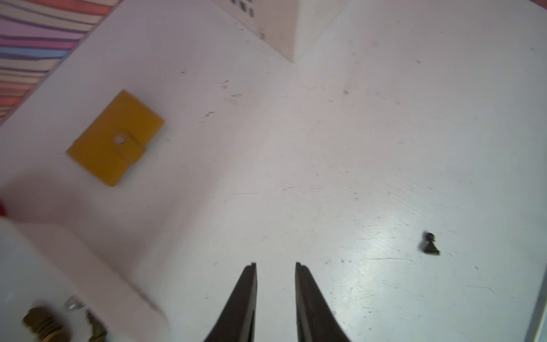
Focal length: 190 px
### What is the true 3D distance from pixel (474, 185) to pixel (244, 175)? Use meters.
0.309m

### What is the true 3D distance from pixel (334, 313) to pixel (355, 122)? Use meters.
0.229m

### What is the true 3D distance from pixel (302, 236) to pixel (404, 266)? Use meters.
0.129m

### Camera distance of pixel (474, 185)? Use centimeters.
25.6cm

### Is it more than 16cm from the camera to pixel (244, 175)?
yes

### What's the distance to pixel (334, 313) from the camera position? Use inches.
8.8in

